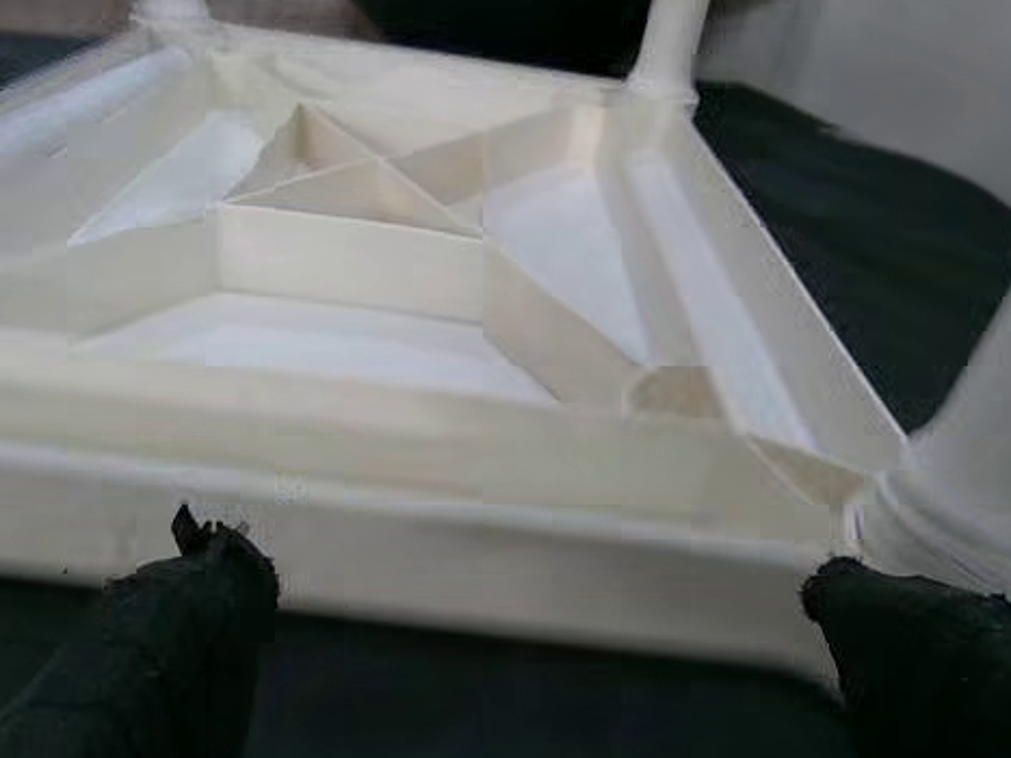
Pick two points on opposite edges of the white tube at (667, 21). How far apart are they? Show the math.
True span ≈ 3.3 cm
Opposite edges: (647, 18), (703, 28)
Span in the image = sqrt((703 - 647)^2 + (28 - 18)^2) = 57 px
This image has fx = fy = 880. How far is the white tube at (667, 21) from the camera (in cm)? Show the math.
Depth = focal length * true span / span in the image = 880 * 3.3 / 57 = 50.9 cm
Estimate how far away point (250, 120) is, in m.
0.441
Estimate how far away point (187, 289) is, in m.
0.268
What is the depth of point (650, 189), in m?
0.432
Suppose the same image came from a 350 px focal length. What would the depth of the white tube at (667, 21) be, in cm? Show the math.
Depth = focal length * true span / span in the image = 350 * 3.3 / 57 = 20.3 cm
